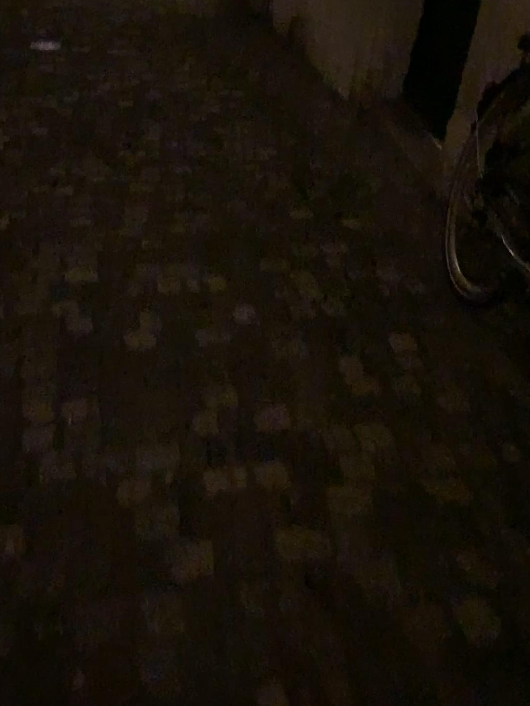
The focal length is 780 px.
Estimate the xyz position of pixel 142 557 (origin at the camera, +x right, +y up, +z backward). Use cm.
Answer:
(-24, -39, -149)

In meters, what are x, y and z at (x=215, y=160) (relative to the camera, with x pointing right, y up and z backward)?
(-0.21, 0.83, -3.34)

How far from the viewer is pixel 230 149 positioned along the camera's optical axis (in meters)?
3.47

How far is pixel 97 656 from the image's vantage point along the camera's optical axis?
1.31 metres

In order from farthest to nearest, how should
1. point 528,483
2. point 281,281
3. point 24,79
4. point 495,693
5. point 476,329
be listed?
1. point 24,79
2. point 281,281
3. point 476,329
4. point 528,483
5. point 495,693

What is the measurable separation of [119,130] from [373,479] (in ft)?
8.04

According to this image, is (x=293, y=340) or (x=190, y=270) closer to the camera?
(x=293, y=340)

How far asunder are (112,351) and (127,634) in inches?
34.1

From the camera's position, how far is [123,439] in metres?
1.76

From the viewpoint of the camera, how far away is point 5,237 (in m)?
2.58

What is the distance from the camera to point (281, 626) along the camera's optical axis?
1381 mm

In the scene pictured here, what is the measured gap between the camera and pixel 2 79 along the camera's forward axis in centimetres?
424

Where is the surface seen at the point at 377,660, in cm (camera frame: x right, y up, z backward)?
(19, -52, -134)

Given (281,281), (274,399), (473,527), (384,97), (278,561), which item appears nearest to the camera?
(278,561)

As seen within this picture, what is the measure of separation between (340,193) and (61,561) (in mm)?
2081

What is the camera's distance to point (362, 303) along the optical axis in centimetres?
235

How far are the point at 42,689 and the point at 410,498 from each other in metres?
0.83

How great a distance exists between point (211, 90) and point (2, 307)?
2500 millimetres

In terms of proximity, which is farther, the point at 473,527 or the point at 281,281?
the point at 281,281

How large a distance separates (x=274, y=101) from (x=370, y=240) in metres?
1.76

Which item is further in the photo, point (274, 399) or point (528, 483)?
point (274, 399)

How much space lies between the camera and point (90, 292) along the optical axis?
2.28 m

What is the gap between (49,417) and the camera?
1.79 metres
